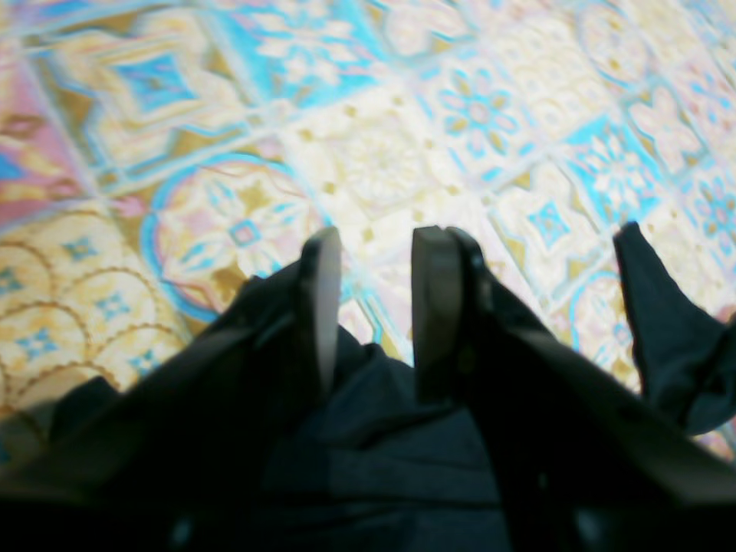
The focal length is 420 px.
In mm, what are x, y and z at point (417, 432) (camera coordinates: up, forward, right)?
(-74, 195, 24)

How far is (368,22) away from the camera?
266 mm

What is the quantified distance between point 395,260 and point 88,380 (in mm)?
148

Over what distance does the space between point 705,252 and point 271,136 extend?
0.344 meters

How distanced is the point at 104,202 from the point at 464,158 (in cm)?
19.8

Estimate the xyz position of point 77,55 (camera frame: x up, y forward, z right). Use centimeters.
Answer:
(10.5, 20.5, -13.8)

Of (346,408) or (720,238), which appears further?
(720,238)

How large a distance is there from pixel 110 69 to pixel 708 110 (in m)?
0.481

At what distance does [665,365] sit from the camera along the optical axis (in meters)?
0.269

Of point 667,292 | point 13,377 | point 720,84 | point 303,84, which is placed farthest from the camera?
point 720,84

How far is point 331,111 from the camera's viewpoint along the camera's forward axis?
24.1cm

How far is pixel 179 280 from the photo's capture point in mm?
193

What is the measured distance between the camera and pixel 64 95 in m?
0.198

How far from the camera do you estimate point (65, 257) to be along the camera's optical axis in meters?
0.181

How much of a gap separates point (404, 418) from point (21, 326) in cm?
16.4

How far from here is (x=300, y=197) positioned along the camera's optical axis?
0.222 m

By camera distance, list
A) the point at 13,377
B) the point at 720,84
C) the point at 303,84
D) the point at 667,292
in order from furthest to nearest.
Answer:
the point at 720,84
the point at 667,292
the point at 303,84
the point at 13,377

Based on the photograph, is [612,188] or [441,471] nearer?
[441,471]

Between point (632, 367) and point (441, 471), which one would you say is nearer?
point (441, 471)

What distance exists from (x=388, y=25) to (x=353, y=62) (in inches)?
1.69

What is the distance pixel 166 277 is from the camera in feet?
0.628

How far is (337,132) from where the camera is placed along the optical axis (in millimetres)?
239

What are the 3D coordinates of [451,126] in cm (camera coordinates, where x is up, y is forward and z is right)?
(9.6, 26.6, 5.4)
